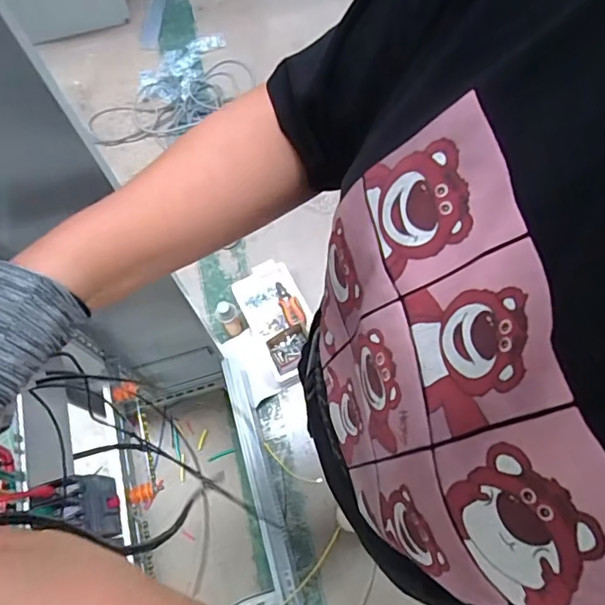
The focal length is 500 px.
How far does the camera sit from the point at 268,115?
344mm

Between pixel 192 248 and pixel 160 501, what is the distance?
749 mm

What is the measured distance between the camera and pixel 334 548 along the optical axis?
1.219 metres

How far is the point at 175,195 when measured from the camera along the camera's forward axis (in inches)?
12.36

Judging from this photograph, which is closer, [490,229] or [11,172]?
[490,229]

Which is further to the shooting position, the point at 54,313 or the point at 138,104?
the point at 138,104

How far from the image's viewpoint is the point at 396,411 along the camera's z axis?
0.233 metres

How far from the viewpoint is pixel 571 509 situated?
0.169m

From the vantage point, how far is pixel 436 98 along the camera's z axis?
8.91 inches

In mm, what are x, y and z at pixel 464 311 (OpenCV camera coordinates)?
(68, 4, 212)

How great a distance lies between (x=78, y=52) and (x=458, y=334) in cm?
199.4

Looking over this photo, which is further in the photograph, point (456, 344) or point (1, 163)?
point (1, 163)

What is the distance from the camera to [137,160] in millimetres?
1652

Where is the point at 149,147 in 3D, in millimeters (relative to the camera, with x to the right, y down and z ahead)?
(-513, -518, 1686)

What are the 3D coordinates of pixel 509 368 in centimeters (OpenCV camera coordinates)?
(7.8, 2.5, 19.1)

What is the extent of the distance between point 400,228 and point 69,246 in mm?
175

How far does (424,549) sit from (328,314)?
0.142 metres

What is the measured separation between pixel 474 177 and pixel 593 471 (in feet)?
0.393

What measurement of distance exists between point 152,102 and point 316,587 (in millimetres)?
1570

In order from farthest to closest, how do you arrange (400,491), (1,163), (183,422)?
(183,422), (1,163), (400,491)

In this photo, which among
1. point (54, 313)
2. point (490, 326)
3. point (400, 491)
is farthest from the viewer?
point (54, 313)

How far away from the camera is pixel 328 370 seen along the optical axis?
336 mm

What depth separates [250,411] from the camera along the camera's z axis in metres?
1.336
